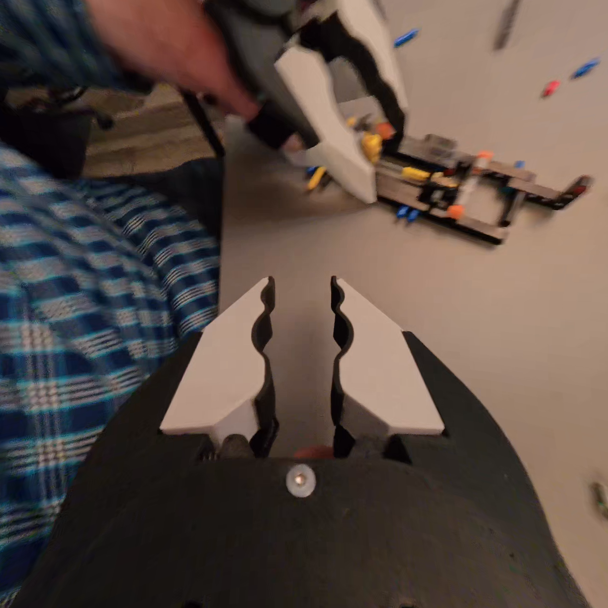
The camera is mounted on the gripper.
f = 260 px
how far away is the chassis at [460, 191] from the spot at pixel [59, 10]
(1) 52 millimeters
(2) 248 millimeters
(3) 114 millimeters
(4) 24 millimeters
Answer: (2) 248 millimeters
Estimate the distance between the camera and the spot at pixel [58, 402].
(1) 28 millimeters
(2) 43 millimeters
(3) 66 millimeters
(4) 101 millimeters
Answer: (4) 101 millimeters
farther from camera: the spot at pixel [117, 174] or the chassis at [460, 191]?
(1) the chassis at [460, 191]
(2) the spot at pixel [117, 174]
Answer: (2) the spot at pixel [117, 174]
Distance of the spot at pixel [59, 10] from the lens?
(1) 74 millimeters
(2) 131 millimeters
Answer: (2) 131 millimeters
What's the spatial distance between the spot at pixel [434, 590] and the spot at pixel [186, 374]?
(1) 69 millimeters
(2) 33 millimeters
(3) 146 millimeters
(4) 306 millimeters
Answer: (1) 69 millimeters
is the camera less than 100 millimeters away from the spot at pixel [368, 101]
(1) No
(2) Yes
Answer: (1) No
